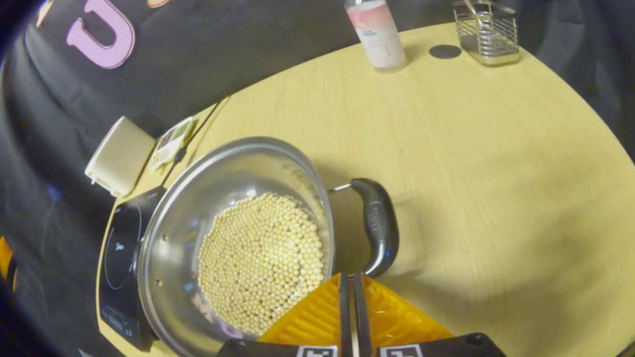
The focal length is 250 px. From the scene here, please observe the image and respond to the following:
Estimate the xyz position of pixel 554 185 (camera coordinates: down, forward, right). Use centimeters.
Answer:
(0.8, 15.0, 21.4)

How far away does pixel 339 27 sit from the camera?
1.378ft

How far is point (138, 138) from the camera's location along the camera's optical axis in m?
0.64

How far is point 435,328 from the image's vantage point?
0.08m

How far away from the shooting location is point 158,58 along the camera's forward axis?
0.45 metres

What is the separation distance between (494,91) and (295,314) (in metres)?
0.34

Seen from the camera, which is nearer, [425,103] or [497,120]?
[497,120]

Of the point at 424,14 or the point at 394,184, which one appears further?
the point at 424,14

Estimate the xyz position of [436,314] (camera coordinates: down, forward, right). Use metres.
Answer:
(0.123, 0.151, 0.089)

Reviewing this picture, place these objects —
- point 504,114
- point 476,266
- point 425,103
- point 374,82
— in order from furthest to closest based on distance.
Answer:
point 374,82
point 425,103
point 504,114
point 476,266

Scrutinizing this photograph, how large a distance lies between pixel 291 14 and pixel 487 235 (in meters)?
0.52

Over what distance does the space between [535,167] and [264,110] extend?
0.44 metres

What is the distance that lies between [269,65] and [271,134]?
24.7cm

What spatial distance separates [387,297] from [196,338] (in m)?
0.23

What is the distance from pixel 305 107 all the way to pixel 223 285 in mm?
319

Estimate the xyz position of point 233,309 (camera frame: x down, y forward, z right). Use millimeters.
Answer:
(163, 230, -98)

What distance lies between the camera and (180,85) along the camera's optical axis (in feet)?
1.78

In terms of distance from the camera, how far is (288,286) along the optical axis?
0.22m

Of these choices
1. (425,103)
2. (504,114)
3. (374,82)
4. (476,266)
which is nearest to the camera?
(476,266)

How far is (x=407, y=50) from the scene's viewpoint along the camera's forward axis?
369 millimetres

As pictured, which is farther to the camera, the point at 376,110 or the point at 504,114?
the point at 376,110

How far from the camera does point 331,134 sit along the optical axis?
32.4cm

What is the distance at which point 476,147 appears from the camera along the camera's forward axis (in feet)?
0.70
